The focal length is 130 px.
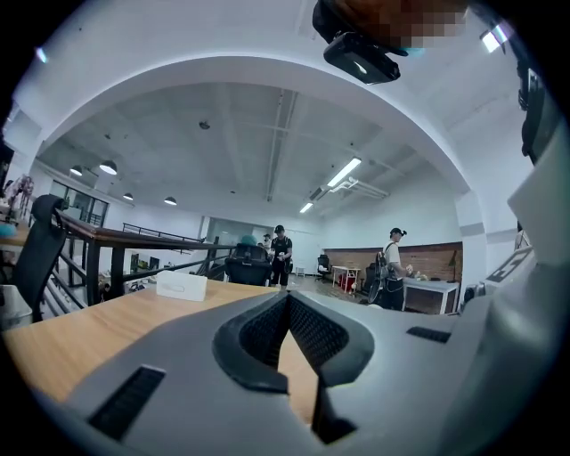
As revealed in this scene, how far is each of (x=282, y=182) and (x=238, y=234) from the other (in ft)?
9.583

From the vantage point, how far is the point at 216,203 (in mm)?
5179

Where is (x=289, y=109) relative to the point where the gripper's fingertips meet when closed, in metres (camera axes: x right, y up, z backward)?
(0.073, 2.026, -1.760)

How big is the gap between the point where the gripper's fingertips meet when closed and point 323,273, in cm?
565.3

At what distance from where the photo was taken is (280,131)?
2433mm

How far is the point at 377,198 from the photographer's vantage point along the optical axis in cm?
324.6

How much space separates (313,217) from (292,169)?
9.587ft

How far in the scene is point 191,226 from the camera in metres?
4.868

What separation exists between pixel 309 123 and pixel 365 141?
1163mm

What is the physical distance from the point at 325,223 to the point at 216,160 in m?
4.988

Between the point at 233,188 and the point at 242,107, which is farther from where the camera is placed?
the point at 233,188

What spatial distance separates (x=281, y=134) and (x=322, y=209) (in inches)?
149.41

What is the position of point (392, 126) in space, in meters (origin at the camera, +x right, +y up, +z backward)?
(0.905, 0.846, -0.798)

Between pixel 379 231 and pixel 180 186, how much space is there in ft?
24.113

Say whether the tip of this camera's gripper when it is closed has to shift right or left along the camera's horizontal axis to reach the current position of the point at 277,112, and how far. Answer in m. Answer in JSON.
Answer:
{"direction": "left", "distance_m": 0.142}

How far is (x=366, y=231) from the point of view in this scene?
143.97 inches

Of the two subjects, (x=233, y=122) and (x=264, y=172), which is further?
(x=264, y=172)

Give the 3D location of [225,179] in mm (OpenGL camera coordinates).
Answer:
(-2170, 1706, -4555)

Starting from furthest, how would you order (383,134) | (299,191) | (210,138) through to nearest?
(299,191)
(210,138)
(383,134)

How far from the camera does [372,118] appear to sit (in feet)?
2.627

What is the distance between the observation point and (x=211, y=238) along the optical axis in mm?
5325

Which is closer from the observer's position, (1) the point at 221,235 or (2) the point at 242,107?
(2) the point at 242,107

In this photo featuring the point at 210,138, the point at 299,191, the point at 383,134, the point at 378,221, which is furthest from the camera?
the point at 299,191

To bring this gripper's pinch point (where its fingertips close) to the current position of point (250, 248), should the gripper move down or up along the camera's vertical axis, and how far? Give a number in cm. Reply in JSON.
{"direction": "down", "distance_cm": 17.9}

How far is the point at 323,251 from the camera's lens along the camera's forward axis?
6.054m

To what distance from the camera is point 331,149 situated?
2674 millimetres

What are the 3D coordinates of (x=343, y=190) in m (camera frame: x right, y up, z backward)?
(1.789, 1.103, -3.879)
